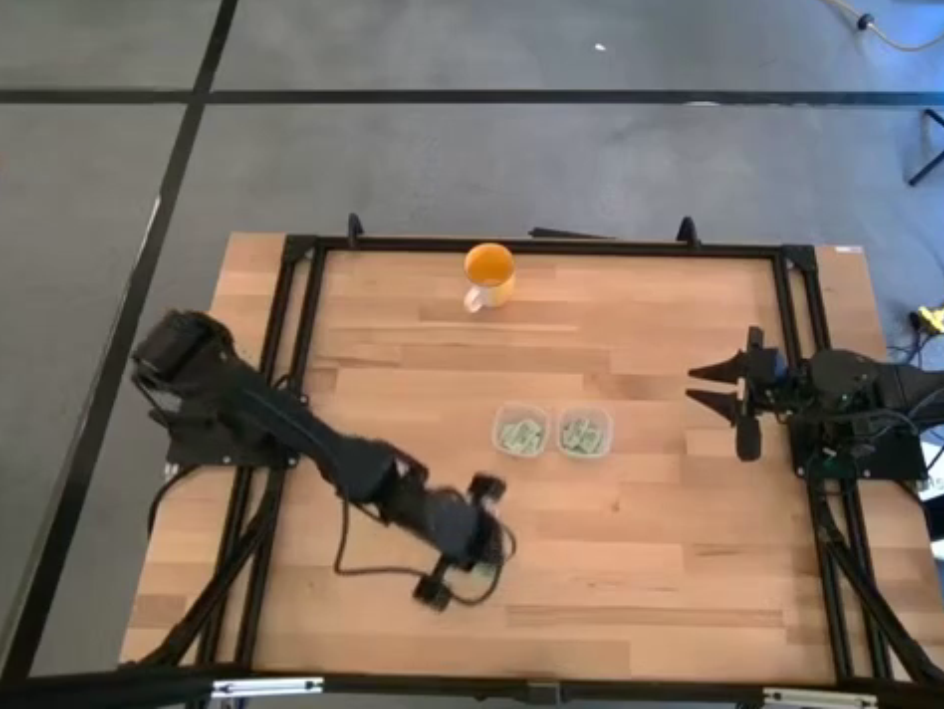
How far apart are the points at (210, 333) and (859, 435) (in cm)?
85.3
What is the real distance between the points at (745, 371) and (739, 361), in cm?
2.3
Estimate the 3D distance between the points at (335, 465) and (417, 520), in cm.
11.0
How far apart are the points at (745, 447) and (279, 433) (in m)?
0.565
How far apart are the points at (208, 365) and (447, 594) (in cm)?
39.3
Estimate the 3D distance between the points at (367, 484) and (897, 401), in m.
0.656
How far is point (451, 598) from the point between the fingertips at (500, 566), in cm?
10.9
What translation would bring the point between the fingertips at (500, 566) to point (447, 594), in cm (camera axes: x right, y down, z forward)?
-6.1, 0.1, -9.7
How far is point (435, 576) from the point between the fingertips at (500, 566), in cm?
11.5
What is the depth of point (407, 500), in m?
0.715
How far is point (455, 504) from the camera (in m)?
0.705
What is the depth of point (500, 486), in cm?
83.8
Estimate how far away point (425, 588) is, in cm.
79.1
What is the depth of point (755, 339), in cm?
88.2
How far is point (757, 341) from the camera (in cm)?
87.9
